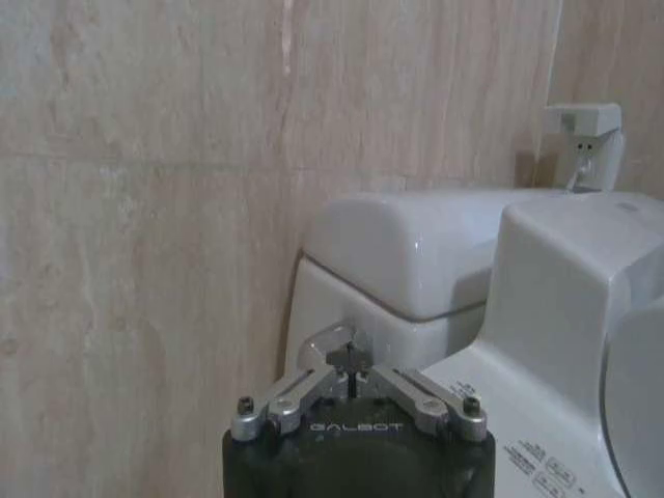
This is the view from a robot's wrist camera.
how far away is the point @ (x=383, y=341) from the camera in this shot
Answer in m. Format: JSON

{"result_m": 0.253}

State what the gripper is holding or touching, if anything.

No held object visible; tips near a shiny lever on the tank

how far away is the surface at (x=27, y=305) from the surface at (x=241, y=327)
Answer in m. Format: JSON

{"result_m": 0.163}

Any idea how far the point @ (x=383, y=341) is from the surface at (x=372, y=219)? Answer in m. Format: JSON

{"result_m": 0.072}

Looking at this photo, what's the depth of the surface at (x=391, y=257)? Answer in m. Format: JSON

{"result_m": 0.248}

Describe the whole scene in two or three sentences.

A white toilet with a bulky seat unit stands against a beige, marble-patterned tiled wall. A small white device sits near the back of the toilet, by the corner of the room. A dark robot gripper with metal linkages reaches in from the bottom of the view.

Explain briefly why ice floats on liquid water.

Ice floats because water expands as it freezes, making ice less dense than liquid water.

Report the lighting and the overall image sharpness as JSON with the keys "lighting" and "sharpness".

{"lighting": "dim", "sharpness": "slightly soft"}

